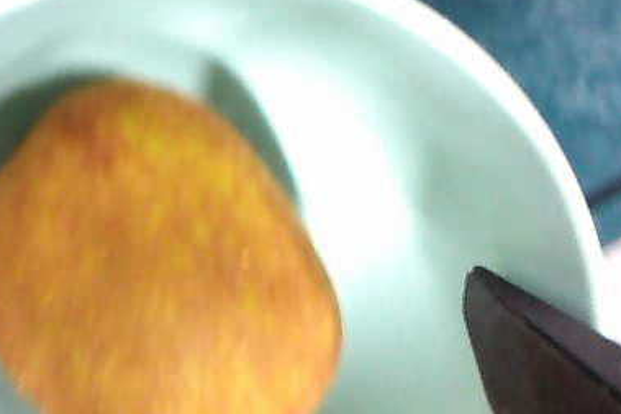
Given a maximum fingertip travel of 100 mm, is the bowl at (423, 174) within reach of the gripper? Yes.
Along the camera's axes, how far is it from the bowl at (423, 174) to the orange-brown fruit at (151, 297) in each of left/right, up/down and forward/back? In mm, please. left 50 / down 17 / back 26
